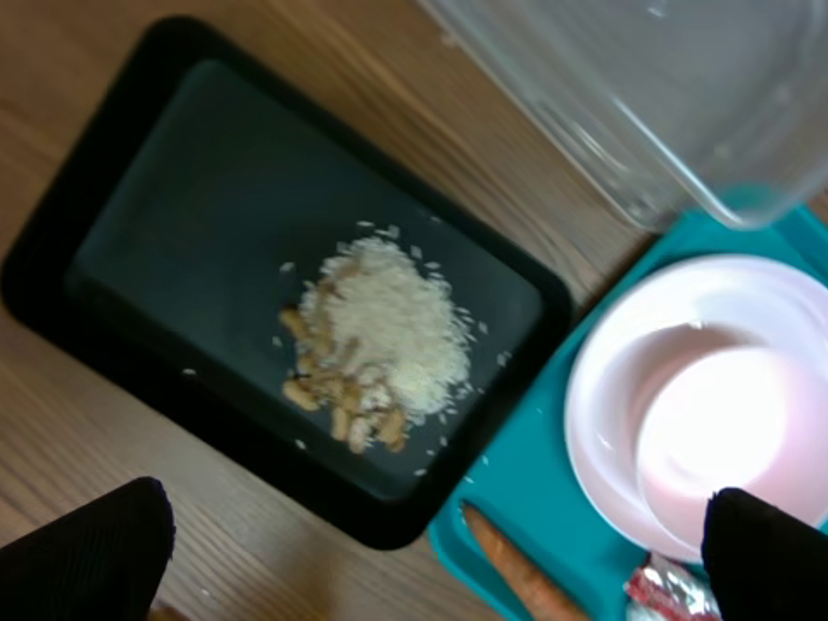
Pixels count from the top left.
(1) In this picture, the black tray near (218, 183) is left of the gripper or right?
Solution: left
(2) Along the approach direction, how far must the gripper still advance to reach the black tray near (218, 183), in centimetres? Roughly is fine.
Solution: 25
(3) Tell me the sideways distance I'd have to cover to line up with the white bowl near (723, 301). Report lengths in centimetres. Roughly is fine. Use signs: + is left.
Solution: -17
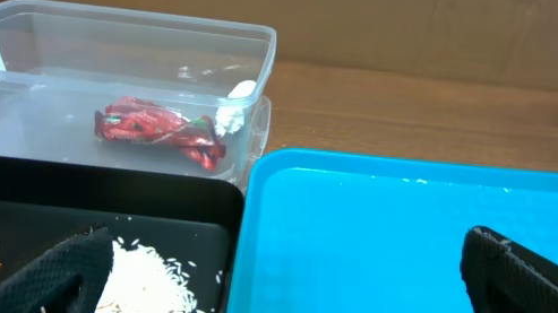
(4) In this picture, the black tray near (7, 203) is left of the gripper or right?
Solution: left
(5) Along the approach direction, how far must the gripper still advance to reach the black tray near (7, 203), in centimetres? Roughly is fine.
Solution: 16
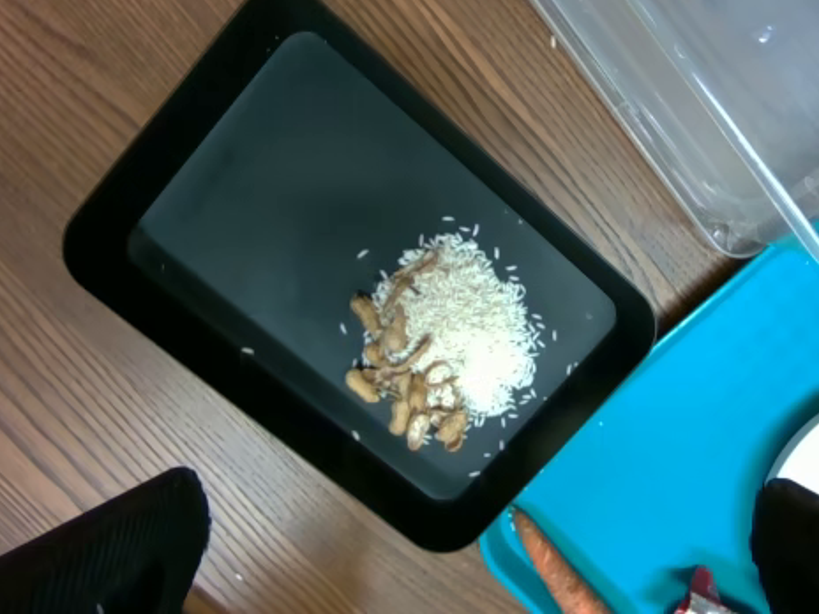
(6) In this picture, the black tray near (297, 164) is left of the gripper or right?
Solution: left
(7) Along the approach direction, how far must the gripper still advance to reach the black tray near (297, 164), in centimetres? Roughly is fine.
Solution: 25
